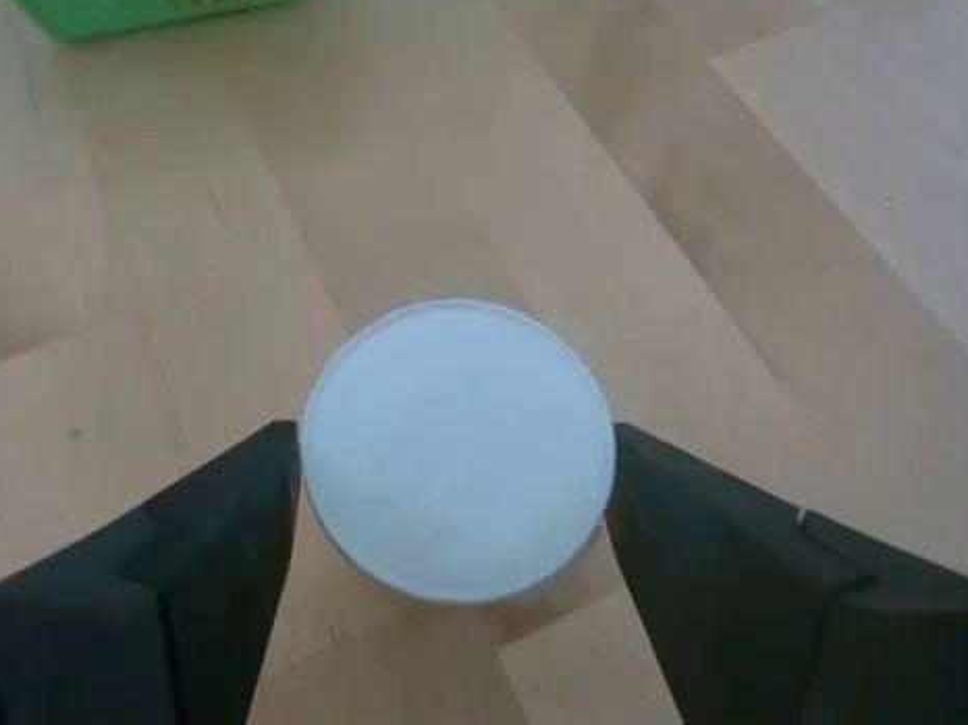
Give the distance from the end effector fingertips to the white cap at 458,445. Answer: 0.5 inches, roughly.
